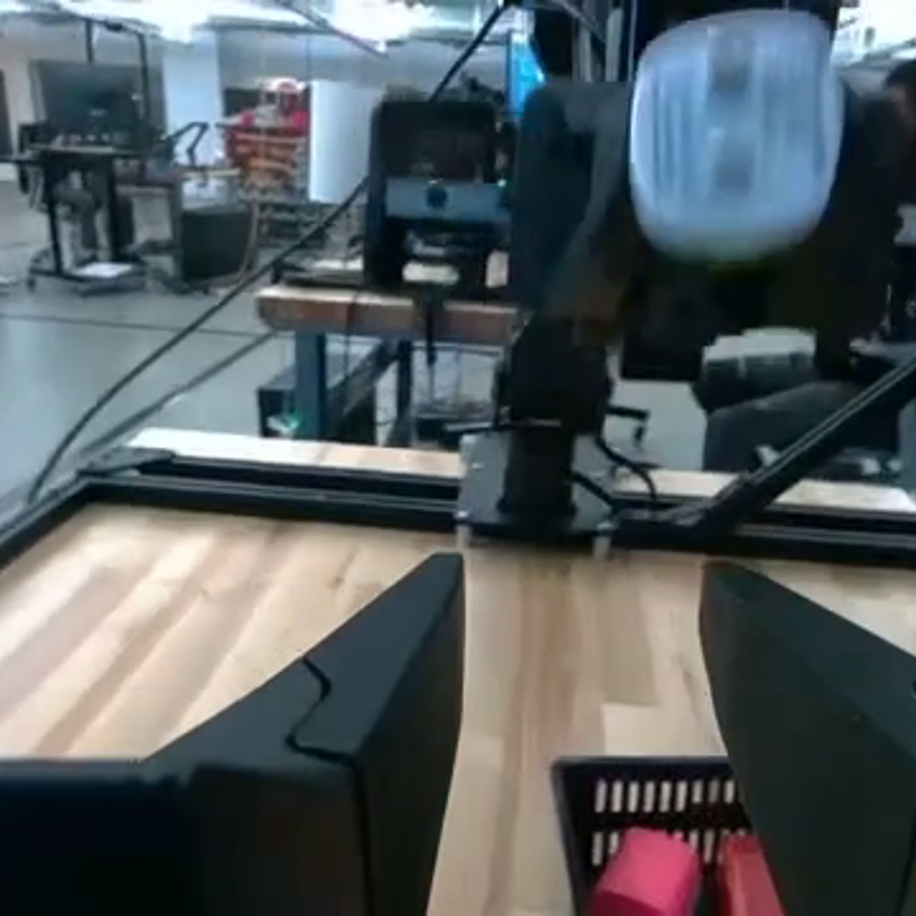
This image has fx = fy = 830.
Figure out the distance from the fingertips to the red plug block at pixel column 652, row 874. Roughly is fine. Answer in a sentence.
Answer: Measured from the fingertips, the red plug block at pixel column 652, row 874 is 10 inches away.
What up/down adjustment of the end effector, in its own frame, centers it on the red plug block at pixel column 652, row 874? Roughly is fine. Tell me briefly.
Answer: It's 8 inches down.
